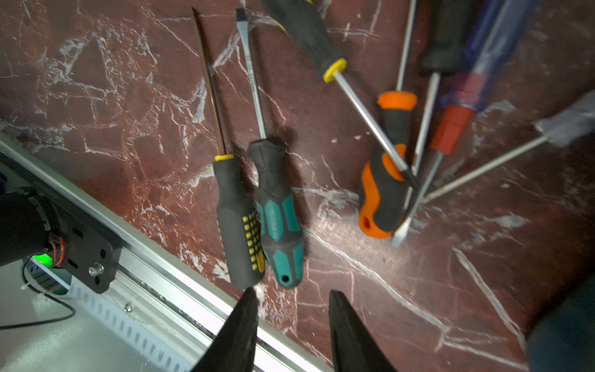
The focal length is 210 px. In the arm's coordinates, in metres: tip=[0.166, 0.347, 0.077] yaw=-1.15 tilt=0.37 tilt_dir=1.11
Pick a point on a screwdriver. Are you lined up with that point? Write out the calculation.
Screwdriver: at (282, 233)
Going straight down, the gripper lands at: (315, 237)
Offset right in the image ≈ -0.018 m
Offset up in the image ≈ 0.011 m
Image right, in the arm's axes = (cos(yaw), sin(yaw)) = (cos(-1.15), sin(-1.15)) = (0.408, -0.913)
Image up, in the arm's axes = (-sin(yaw), cos(yaw)) = (0.913, 0.408)
Move = offset right * image right + offset up * image up = -0.018 * (0.408, -0.913) + 0.011 * (0.913, 0.408) = (0.003, 0.021) m
Target = tip + move = (0.166, 0.347) + (0.003, 0.021) = (0.169, 0.368) m
Distance to move = sqrt(0.003^2 + 0.021^2) = 0.021 m
Lined up (within 0.02 m)? 0.021 >= 0.02, so no
